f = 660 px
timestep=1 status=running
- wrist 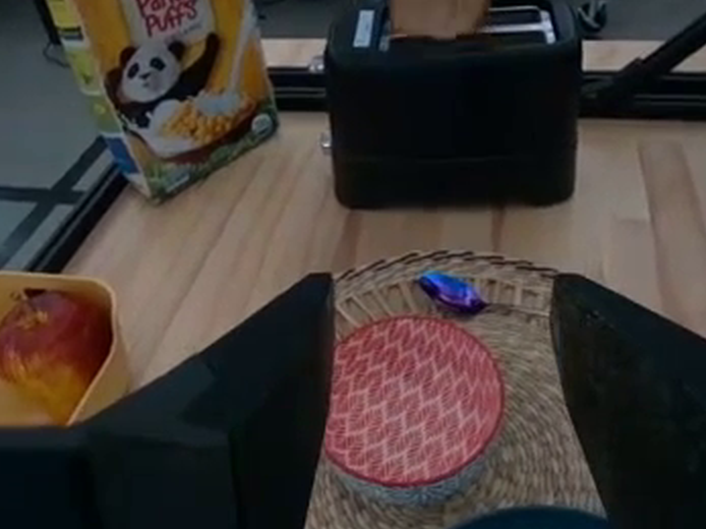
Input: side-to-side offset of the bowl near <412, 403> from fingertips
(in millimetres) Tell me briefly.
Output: 1 mm to the left.
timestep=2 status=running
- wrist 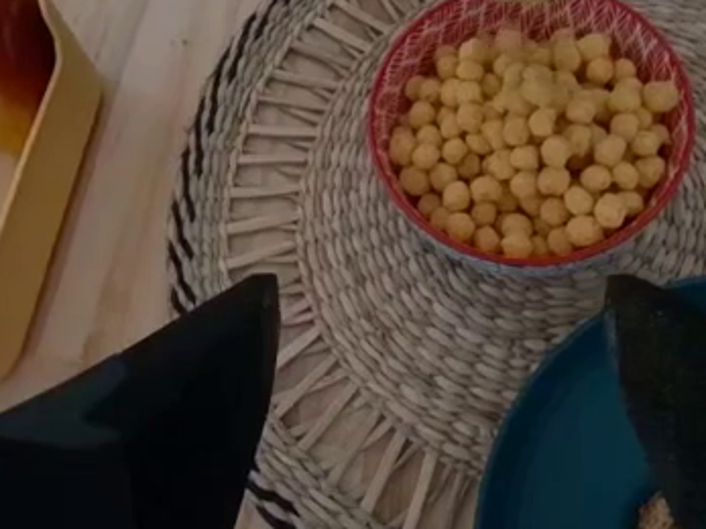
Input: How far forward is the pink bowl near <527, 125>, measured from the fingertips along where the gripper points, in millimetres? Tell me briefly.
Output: The pink bowl near <527, 125>: 137 mm.
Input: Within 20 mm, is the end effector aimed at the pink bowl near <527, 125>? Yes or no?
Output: No
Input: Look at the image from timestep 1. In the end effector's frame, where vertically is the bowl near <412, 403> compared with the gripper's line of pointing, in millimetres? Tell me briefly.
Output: Should be 194 mm down.
